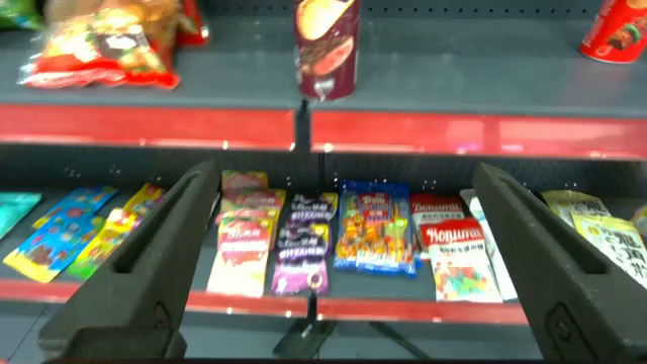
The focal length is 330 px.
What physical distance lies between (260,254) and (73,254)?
0.429 meters

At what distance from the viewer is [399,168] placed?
0.787m

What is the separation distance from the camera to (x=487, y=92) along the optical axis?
36.5 cm

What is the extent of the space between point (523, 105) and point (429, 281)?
1.359 feet

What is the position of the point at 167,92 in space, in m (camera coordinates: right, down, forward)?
(-0.175, -0.109, 0.375)

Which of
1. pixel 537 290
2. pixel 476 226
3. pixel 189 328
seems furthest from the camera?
pixel 189 328

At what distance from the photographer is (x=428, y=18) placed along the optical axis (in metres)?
0.554

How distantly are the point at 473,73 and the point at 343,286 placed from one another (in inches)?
17.26

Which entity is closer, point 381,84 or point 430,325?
point 381,84

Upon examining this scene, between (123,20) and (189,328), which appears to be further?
(189,328)

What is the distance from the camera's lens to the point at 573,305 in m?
0.078

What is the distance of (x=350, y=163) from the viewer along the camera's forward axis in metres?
0.782

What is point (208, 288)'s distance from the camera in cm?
65.2

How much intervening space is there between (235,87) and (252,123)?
5.9 centimetres

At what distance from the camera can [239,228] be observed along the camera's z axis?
709 millimetres

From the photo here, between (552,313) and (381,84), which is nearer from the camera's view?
(552,313)

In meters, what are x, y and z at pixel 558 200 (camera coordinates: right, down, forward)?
(0.567, 0.028, 0.786)

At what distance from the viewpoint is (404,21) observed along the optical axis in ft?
1.784

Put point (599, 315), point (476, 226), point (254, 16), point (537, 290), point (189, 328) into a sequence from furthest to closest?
point (189, 328)
point (476, 226)
point (254, 16)
point (537, 290)
point (599, 315)

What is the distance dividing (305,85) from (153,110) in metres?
0.169

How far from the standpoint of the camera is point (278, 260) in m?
0.680

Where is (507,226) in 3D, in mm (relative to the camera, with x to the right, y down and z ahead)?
(61, 13, 108)

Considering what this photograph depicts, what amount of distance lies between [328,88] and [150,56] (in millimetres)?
214
